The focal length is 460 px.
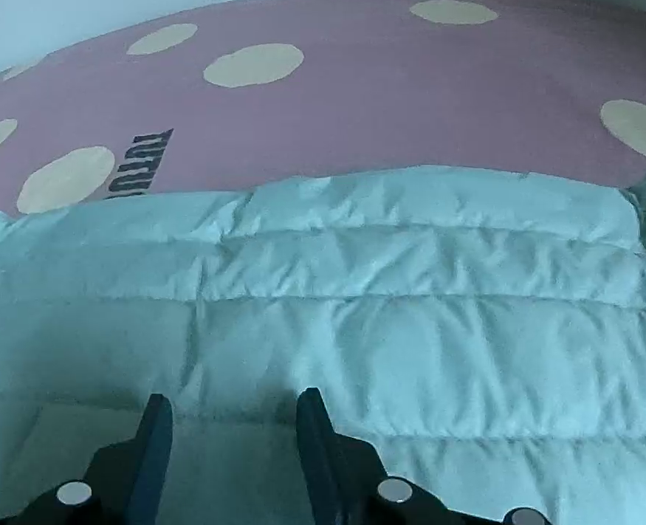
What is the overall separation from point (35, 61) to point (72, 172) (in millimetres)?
552

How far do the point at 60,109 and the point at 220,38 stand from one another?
0.22 meters

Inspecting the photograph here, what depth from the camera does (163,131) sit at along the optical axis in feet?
1.25

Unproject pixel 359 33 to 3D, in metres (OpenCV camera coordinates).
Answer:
(0.051, -0.257, 0.469)

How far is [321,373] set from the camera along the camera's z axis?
0.15 meters

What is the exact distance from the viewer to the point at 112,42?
2.044 ft

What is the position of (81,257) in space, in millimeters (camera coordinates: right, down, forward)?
(-122, -4, 208)

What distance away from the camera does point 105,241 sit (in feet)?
0.70

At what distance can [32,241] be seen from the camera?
22.6cm

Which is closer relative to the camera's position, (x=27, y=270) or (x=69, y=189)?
(x=27, y=270)

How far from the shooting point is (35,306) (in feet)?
0.61

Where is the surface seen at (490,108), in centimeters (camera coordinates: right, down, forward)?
(14.1, -12.4, 34.0)

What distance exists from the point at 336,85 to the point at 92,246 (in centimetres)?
26.7

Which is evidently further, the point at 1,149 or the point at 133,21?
the point at 133,21

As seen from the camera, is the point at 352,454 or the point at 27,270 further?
the point at 27,270

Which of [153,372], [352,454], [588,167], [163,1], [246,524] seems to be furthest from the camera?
[163,1]

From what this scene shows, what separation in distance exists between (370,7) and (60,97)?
42.8 cm

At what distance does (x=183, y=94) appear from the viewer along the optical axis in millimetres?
428

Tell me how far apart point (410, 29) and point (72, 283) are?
1.453 feet

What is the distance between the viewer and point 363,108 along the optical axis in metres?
0.35

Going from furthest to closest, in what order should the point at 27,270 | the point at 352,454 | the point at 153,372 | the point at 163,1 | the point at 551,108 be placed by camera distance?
1. the point at 163,1
2. the point at 551,108
3. the point at 27,270
4. the point at 153,372
5. the point at 352,454

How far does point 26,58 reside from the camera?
715mm

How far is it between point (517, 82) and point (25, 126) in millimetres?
562
